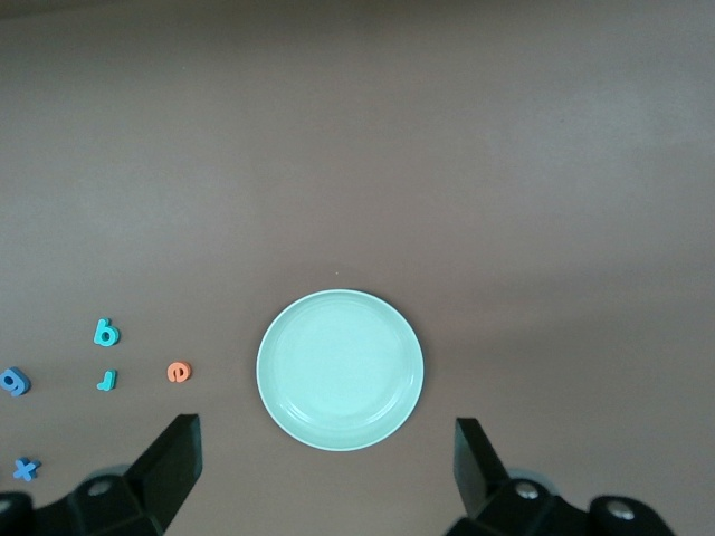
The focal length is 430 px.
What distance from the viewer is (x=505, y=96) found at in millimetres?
507

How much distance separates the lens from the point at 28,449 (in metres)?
0.54

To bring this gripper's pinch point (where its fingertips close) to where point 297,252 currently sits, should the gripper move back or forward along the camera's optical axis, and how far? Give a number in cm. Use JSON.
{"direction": "forward", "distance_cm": 35.9}

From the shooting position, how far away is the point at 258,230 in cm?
51.9

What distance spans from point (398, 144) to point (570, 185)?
0.21 metres

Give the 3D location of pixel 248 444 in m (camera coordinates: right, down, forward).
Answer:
(-0.142, 0.223, 0.546)

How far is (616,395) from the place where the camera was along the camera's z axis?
54.4 cm

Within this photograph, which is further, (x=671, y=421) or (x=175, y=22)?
(x=671, y=421)

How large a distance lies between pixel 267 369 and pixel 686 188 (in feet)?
1.82

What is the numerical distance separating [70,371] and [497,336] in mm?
532

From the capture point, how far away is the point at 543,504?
9.9 centimetres

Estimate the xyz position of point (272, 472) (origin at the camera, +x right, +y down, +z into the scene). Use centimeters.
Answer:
(-11.3, 26.0, 55.0)

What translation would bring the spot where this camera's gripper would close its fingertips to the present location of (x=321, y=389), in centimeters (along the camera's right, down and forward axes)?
(-3.8, 8.9, 37.3)

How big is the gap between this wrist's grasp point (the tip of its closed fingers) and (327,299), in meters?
0.36

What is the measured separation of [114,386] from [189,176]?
0.912ft

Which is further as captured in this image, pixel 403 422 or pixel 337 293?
pixel 403 422

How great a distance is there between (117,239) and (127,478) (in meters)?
0.47

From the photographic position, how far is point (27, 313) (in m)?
0.52

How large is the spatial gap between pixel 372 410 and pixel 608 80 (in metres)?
0.49

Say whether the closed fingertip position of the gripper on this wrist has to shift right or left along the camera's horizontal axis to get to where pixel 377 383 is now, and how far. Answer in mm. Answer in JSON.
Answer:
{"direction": "right", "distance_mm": 31}

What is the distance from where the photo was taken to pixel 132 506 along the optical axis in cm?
9.7

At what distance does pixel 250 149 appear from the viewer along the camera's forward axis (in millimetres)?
509

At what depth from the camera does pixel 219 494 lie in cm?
55.2

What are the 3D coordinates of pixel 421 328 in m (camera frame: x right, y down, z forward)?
(0.076, 0.073, 0.533)
